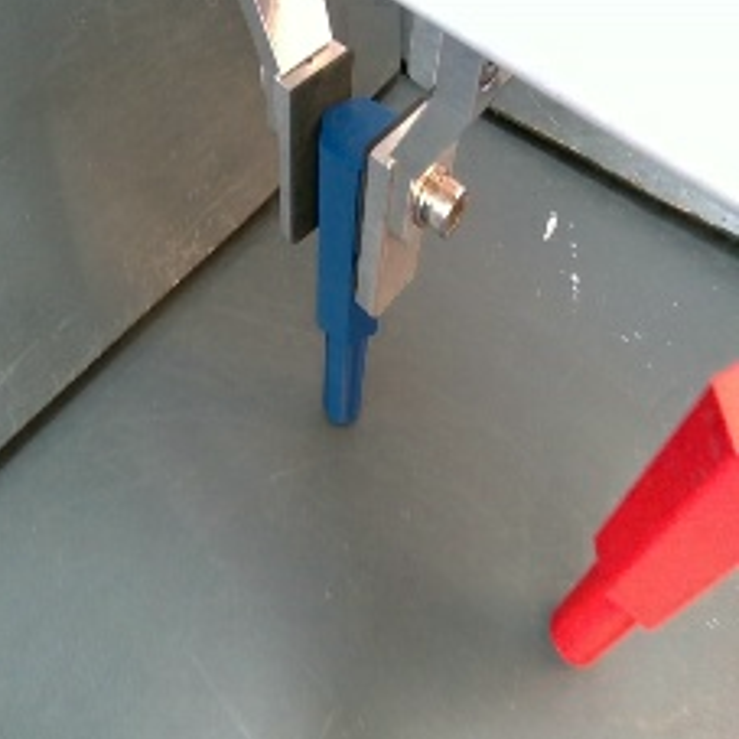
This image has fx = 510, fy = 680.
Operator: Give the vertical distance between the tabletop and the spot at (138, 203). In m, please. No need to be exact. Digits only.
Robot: 0.03
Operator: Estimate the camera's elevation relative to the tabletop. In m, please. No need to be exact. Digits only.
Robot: 0.18
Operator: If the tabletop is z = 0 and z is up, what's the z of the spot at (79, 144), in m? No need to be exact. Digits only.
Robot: 0.05
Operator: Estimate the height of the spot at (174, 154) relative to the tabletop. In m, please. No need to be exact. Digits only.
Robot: 0.04
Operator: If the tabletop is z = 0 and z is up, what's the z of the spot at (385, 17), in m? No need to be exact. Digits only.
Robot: 0.03
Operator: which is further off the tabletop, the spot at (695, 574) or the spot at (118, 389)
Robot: spot at (695, 574)
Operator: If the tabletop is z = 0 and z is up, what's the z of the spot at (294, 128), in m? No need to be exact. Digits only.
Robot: 0.10
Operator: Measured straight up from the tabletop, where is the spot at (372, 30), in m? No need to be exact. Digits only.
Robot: 0.03
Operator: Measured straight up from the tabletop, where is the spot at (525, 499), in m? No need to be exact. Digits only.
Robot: 0.00
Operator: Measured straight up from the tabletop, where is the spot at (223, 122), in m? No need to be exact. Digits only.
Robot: 0.03
